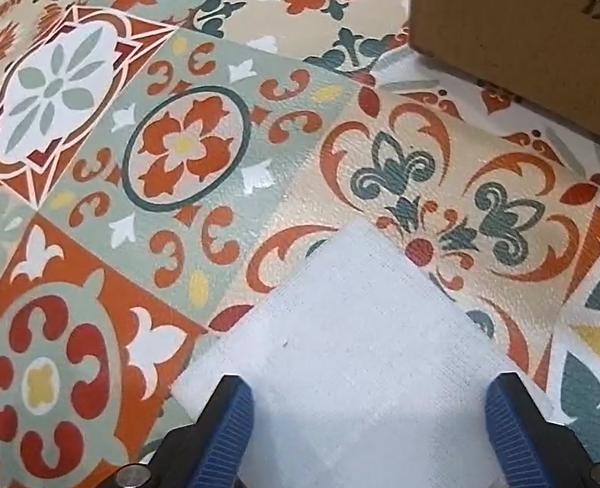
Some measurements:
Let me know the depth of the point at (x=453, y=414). 0.114 metres
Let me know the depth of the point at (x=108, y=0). 0.211 metres
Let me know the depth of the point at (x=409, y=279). 0.130 metres
